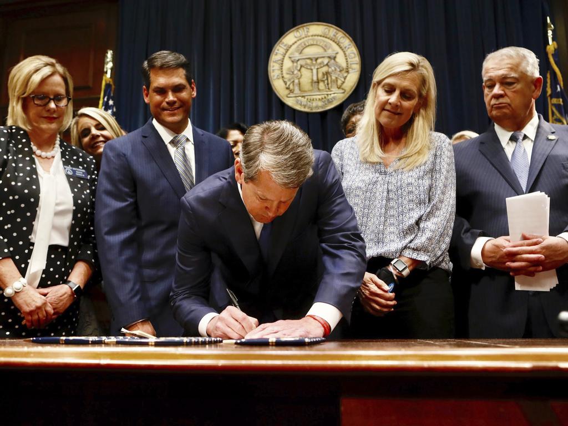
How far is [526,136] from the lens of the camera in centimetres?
245

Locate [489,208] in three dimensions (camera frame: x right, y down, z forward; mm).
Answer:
(880, -20, 2311)

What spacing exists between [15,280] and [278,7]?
371cm

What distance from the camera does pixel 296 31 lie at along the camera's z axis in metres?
4.88

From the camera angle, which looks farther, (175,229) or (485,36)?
(485,36)

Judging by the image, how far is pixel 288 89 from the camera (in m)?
4.85

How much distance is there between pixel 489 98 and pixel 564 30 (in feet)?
7.96

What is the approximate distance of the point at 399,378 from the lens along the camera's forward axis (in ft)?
3.18

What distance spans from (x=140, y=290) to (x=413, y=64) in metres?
1.49

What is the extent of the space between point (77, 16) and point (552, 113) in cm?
453

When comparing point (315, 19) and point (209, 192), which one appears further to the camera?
point (315, 19)

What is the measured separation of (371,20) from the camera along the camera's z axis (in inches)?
187

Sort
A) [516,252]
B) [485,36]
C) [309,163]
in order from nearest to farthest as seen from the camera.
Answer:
1. [309,163]
2. [516,252]
3. [485,36]

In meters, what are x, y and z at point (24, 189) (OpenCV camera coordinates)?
(-1.08, -0.10, 2.25)

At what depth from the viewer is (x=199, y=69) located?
5.04m

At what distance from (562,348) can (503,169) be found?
1.53 metres

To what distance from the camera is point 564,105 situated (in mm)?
4070

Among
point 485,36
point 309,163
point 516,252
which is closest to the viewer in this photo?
point 309,163

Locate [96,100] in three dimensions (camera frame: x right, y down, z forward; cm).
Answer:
(-186, -112, 535)

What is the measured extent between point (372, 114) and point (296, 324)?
1180 mm

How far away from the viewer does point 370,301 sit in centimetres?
208

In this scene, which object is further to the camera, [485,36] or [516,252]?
[485,36]

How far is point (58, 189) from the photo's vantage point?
2344 mm
